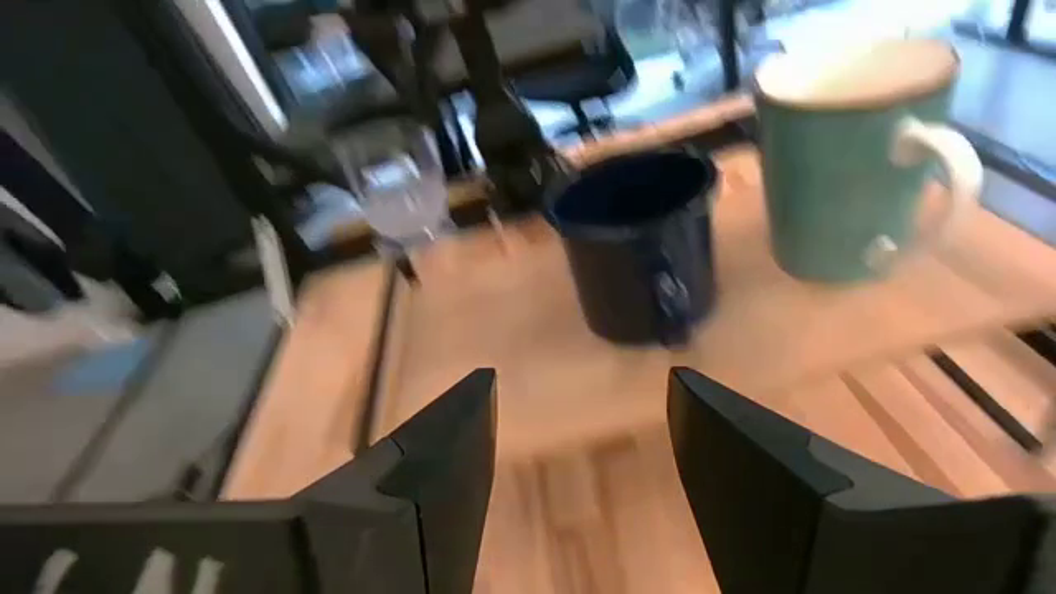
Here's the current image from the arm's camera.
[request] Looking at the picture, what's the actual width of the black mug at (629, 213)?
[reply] About 3.3 inches across.
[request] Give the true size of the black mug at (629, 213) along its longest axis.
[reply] That's around 4.7 inches.
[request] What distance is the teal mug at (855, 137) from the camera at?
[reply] 10.2 inches, roughly.
